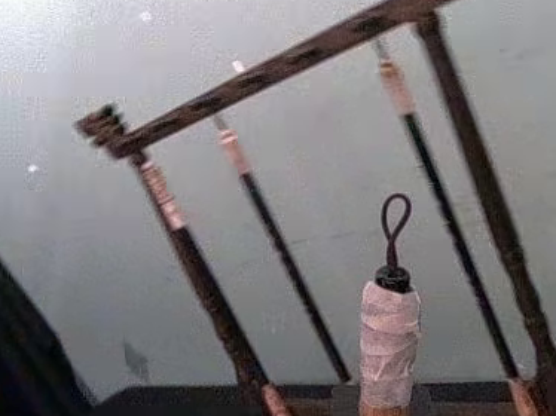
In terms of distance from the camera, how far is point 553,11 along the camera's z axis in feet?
1.209

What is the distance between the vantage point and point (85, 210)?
826 millimetres

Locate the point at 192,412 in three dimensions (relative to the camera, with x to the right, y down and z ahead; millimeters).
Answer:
(-111, 271, 789)

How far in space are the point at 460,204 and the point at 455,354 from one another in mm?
164

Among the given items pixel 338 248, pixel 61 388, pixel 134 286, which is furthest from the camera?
pixel 61 388

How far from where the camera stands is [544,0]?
369 mm

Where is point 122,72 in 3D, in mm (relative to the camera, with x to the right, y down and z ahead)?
(-163, -145, 652)

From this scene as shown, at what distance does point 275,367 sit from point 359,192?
30.2 centimetres

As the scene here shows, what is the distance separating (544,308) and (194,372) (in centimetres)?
53.7

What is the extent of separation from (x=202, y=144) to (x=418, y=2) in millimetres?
399

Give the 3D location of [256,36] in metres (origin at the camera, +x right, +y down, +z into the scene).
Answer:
(-0.018, -0.152, 0.525)

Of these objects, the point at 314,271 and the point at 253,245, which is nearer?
the point at 314,271

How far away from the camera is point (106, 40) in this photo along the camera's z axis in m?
0.644

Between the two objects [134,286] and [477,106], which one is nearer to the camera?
[477,106]

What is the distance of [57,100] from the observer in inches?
29.35

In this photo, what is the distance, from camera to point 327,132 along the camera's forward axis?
20.67 inches

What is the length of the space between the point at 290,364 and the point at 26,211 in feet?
1.574

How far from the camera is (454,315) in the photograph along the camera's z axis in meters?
0.530

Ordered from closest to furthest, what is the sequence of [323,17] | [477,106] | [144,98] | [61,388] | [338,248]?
[477,106] → [323,17] → [338,248] → [144,98] → [61,388]

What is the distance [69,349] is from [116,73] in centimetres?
60.0

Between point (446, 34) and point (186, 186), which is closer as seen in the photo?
point (446, 34)

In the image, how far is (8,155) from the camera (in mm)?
876

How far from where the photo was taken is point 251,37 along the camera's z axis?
528 mm
